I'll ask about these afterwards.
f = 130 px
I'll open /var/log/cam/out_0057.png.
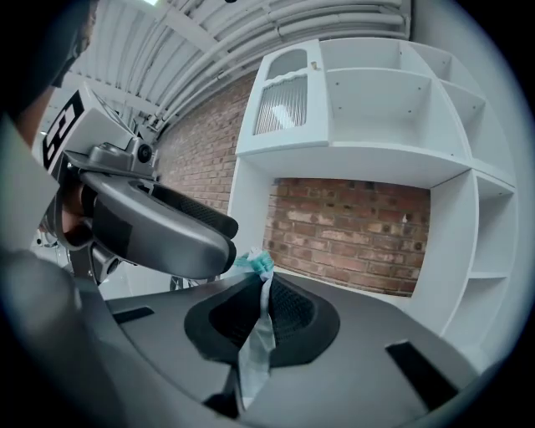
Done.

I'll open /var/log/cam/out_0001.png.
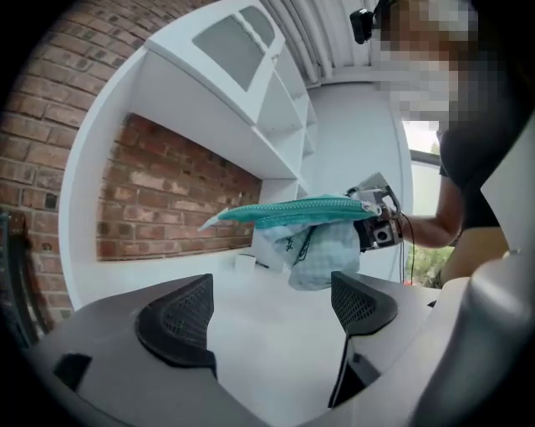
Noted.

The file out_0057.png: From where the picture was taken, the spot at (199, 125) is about 49 in away.
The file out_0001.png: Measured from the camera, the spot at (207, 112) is 10 in away.
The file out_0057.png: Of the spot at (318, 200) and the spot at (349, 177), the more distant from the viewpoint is the spot at (318, 200).
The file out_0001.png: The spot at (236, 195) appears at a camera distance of 28 in.
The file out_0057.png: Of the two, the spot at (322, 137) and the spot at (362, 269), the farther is the spot at (362, 269).
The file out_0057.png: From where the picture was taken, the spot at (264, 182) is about 22 in away.
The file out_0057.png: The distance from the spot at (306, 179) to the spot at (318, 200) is 5 in.
